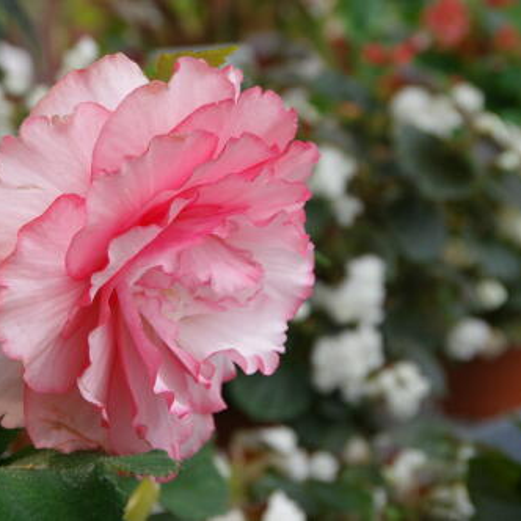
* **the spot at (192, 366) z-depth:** 33.3 cm
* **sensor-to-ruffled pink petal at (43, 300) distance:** 32.6 cm
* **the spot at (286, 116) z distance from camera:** 33.2 cm
